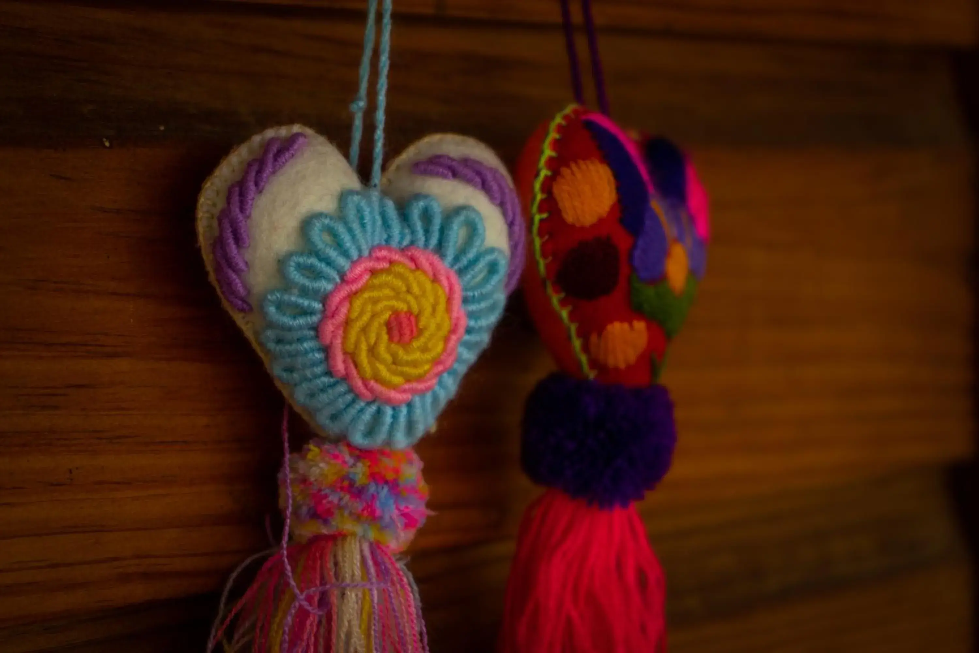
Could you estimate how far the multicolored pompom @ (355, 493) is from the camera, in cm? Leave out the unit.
34.5

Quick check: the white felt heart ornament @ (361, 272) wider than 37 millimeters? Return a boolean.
True

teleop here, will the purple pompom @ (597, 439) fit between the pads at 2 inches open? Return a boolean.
True

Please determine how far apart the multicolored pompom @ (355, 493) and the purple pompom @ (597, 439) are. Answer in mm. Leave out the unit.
67

